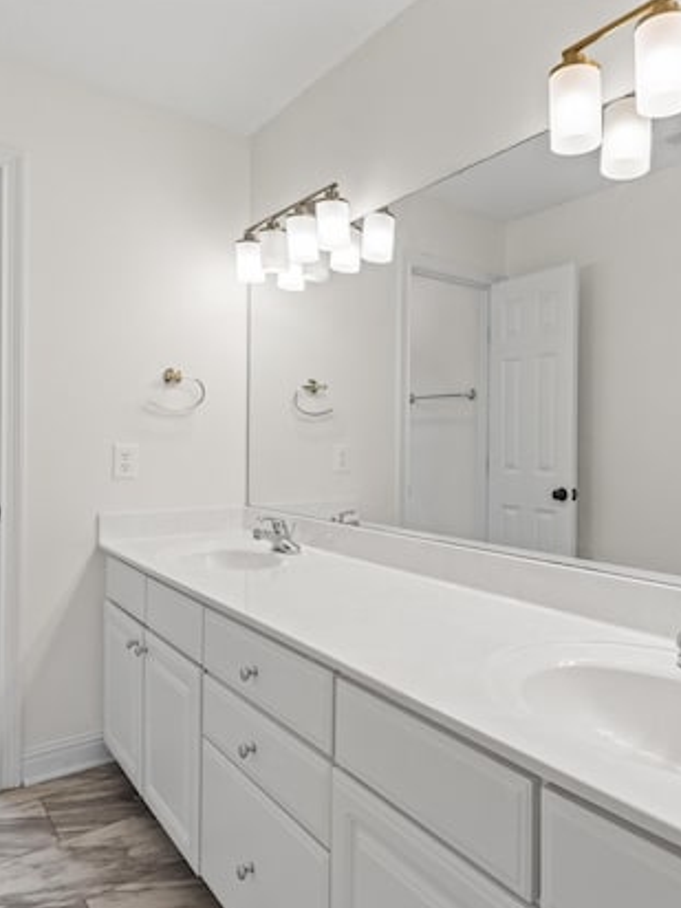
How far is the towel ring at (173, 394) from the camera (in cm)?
245.1
